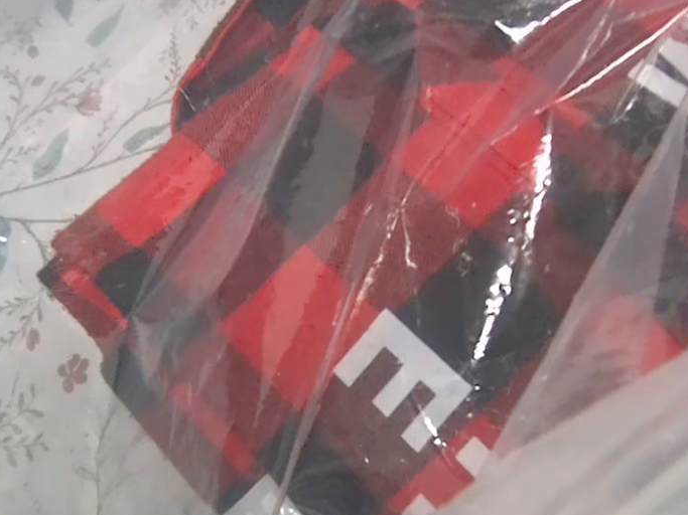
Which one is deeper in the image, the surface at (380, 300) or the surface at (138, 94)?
the surface at (138, 94)
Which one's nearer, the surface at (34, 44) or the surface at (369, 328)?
the surface at (369, 328)
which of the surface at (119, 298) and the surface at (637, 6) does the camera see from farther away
the surface at (119, 298)
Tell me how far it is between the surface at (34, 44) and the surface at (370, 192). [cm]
about 30.7 centimetres
